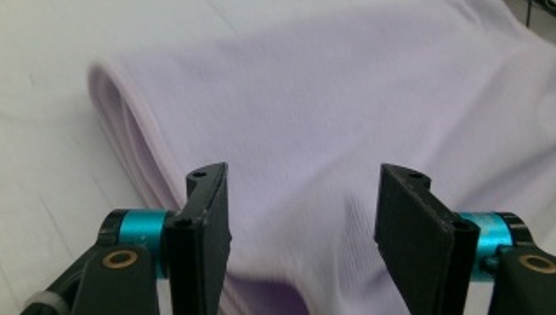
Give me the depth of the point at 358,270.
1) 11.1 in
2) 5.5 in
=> 2
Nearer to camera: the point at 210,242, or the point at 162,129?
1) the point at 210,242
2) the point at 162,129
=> 1
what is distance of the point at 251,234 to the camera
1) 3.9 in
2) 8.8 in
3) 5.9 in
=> 3
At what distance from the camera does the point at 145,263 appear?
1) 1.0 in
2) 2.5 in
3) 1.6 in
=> 2
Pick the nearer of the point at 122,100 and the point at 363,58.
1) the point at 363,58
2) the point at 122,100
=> 2
